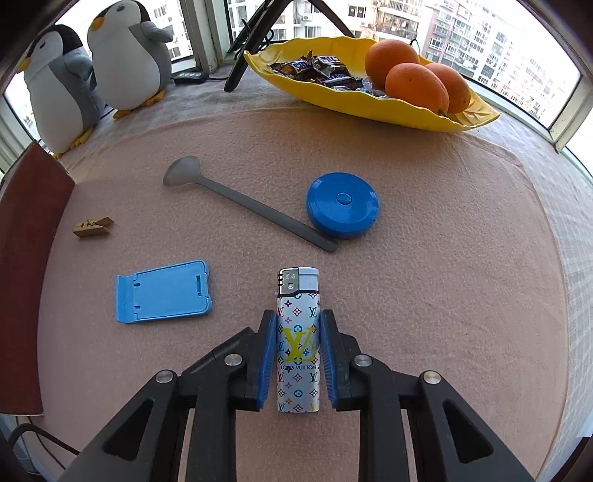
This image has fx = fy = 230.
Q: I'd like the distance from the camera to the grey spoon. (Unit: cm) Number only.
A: 16.7
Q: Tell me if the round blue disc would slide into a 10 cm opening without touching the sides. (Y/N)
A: Y
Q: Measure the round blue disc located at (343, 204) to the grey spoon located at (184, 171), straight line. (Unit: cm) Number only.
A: 13.3
